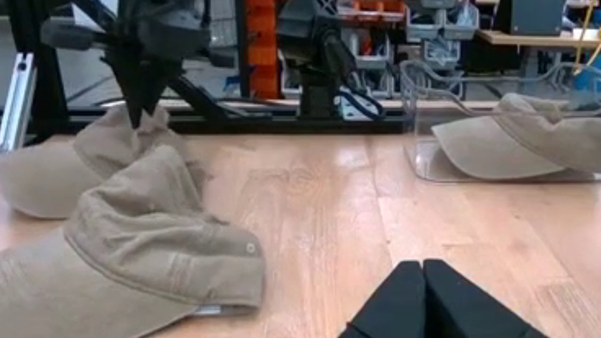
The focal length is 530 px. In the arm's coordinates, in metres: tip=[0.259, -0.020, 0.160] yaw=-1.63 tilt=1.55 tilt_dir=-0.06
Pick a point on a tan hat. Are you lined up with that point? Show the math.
Tan hat: pixel (144, 263)
Spot straight below the gripper: below the image
Error right in the image: about -0.157 m
Error up in the image: about 0.210 m
Image right, in the arm's axes = (cos(yaw), sin(yaw)) = (cos(-1.63), sin(-1.63)) = (-0.059, -0.998)
Image up, in the arm's axes = (-sin(yaw), cos(yaw)) = (0.998, -0.059)
Move = error right * image right + error up * image up = -0.157 * (-0.059, -0.998) + 0.210 * (0.998, -0.059) = (0.219, 0.144) m
Goal = tip + move = (0.259, -0.020) + (0.219, 0.144) = (0.478, 0.124) m
Distance to move = sqrt(0.219^2 + 0.144^2) = 0.262 m
Lined up (within 0.02 m)? 0.262 >= 0.02, so no
